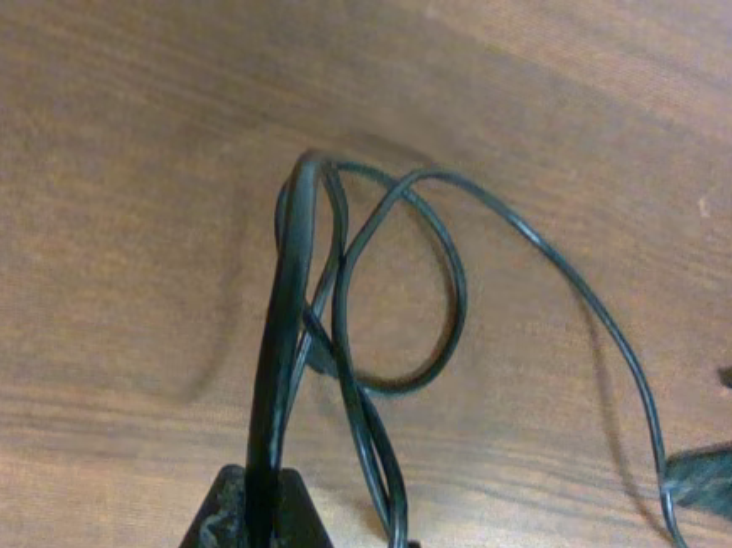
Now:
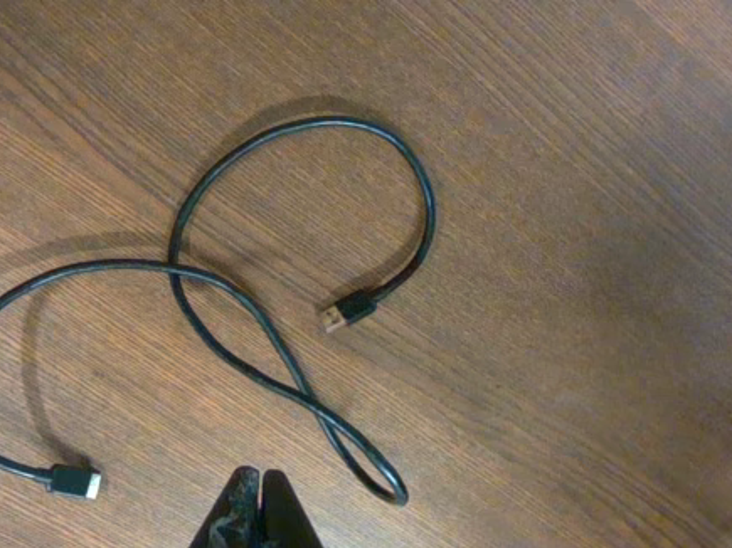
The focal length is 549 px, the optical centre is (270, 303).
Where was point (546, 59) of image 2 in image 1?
[191, 47]
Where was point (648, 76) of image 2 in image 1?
[314, 25]
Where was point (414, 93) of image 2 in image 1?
[50, 141]
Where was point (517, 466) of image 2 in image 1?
[343, 490]
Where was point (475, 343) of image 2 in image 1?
[240, 385]
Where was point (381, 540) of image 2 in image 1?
out of view
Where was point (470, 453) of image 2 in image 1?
hidden
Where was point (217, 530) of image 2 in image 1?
on the gripper
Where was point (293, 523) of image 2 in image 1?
on the gripper
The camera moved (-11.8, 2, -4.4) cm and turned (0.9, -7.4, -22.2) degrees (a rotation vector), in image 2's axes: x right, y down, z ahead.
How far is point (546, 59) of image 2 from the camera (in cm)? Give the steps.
In image 1: (191, 47)
Lens distortion: small
With the camera's turn undone = (191, 47) rotated by (-0.9, 7.4, 22.2) degrees = (361, 60)
Shift in x = 361 − 546 = -185 px
Pixels from centre = 361 − 270 = 91 px
Depth = (focal length × move right − pixels from centre × move ahead) / shift = (549 × (-11.8) − 91 × (-4.4)) / (-185) = (-6478.2 − (-400.4)) / (-185) = -6077.8 / (-185) = 32.9 cm
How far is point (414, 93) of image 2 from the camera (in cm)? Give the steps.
In image 1: (50, 141)
Lens distortion: small
With the camera's turn undone = (50, 141) rotated by (-0.9, 7.4, 22.2) degrees = (199, 100)
Shift in x = 199 − 414 = -215 px
Pixels from centre = 199 − 270 = -71 px
Depth = (focal length × move right − pixels from centre × move ahead) / shift = (549 × (-11.8) − (-71) × (-4.4)) / (-215) = (-6478.2 − 312.4) / (-215) = -6790.6 / (-215) = 31.6 cm
